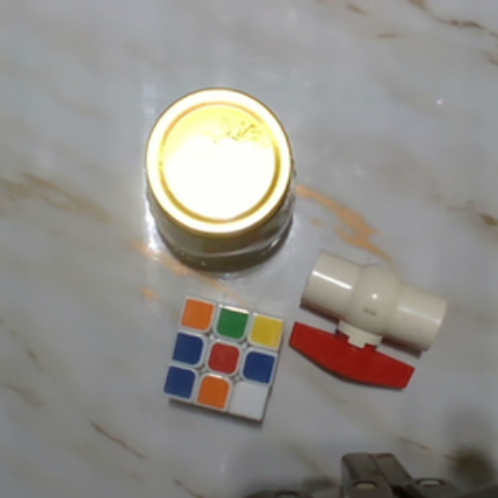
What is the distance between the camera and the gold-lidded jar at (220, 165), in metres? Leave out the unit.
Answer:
0.358
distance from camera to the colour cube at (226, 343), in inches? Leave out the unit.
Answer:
15.2
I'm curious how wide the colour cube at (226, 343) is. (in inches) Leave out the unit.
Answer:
2.1
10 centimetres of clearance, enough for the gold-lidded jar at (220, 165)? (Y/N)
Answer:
Y.
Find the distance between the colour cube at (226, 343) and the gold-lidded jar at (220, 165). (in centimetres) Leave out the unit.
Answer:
9.2
